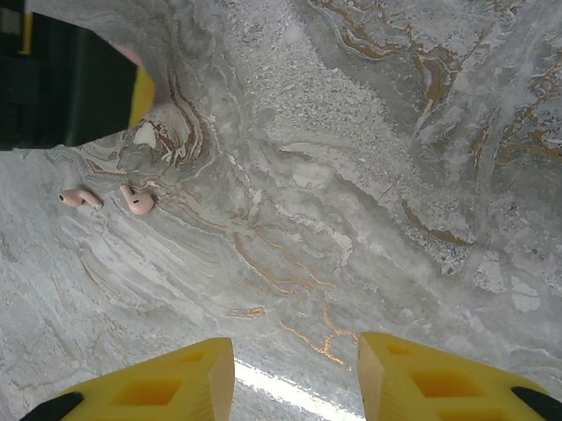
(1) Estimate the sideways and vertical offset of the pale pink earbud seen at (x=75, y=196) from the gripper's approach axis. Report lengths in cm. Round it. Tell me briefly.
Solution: It's 16 centimeters left and 4 centimeters down.
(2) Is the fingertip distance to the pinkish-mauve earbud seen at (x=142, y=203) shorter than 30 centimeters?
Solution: yes
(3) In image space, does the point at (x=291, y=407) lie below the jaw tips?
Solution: Yes.
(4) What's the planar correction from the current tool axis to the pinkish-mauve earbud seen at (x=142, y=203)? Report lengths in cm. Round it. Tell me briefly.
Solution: Shift 10 centimeters left and 3 centimeters down.
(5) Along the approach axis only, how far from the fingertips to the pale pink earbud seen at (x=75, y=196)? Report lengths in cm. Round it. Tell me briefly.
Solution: Estimated 18 centimeters.
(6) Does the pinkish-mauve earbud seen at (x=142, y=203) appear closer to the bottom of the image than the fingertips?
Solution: No.
